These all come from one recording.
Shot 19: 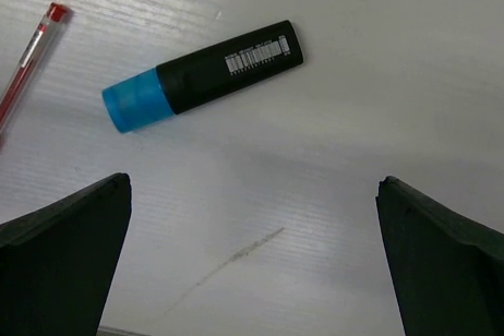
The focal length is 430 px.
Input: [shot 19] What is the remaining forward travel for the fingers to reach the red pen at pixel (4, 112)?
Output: 7.6 centimeters
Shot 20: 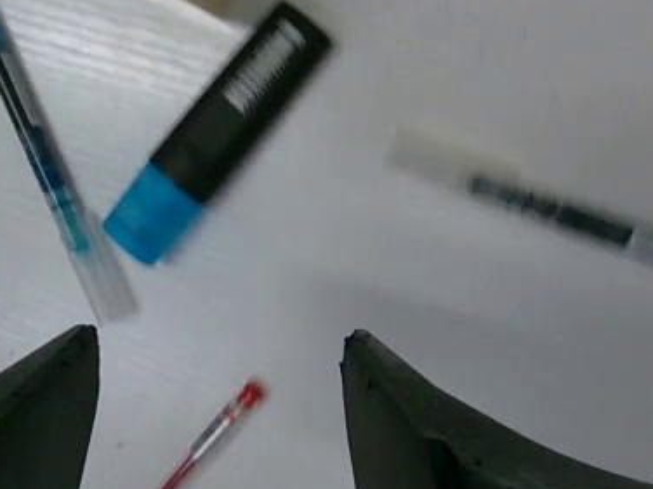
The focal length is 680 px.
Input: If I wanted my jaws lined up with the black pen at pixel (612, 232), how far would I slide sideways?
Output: 12.6 centimeters to the right
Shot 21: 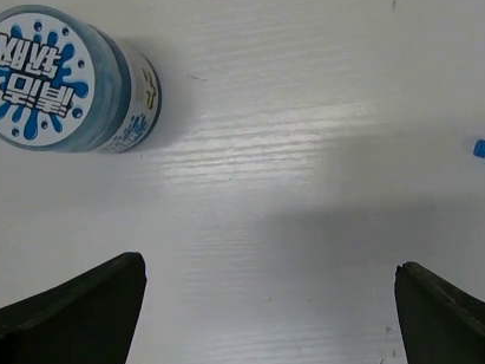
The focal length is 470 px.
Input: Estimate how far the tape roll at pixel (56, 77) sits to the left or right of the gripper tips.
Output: 9.6 centimeters to the left
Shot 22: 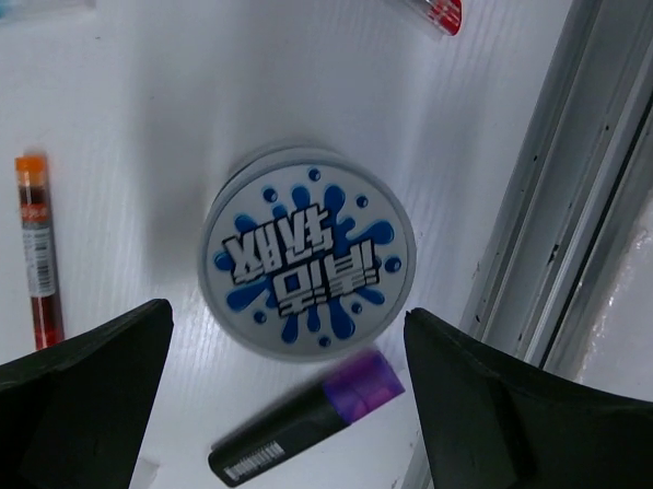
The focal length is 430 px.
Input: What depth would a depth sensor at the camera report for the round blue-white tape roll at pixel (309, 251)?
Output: 12.4 centimeters
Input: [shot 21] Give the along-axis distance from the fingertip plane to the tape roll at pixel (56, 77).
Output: 9.3 centimeters
